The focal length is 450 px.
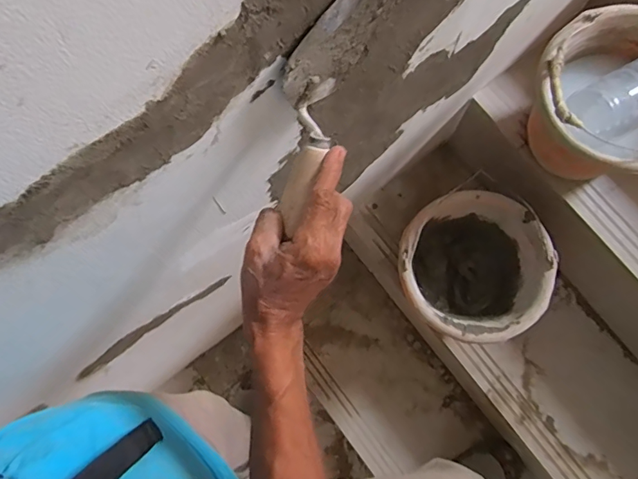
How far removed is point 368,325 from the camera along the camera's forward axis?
1050mm

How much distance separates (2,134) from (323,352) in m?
0.89

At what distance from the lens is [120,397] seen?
504 millimetres

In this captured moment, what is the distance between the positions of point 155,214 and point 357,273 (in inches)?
27.94

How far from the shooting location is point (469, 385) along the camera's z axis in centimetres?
88.1

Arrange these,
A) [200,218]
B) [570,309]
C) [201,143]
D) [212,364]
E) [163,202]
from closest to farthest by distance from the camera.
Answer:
[201,143]
[163,202]
[200,218]
[570,309]
[212,364]

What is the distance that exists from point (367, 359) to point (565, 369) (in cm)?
39.8

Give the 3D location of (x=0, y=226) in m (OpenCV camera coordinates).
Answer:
(-0.199, -0.008, 0.282)

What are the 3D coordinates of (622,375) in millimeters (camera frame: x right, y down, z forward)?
(554, 248, 823)

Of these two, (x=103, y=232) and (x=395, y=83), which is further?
(x=395, y=83)

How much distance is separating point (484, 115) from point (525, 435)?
1.901 ft

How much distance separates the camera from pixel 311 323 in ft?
3.44

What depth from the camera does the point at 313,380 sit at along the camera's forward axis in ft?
3.40

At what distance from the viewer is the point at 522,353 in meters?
0.84

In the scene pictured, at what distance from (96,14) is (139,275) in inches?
13.33

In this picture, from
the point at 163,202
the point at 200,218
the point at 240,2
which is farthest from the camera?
the point at 200,218

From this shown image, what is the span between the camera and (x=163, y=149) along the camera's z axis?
32.7cm

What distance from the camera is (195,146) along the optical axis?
1.155 feet

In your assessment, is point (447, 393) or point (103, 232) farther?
point (447, 393)

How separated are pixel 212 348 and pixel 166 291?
0.64 metres

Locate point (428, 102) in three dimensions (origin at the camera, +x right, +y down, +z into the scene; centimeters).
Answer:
(15.9, -19.9, 65.5)

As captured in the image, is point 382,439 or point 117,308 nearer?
point 117,308

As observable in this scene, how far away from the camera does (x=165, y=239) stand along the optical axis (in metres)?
0.46
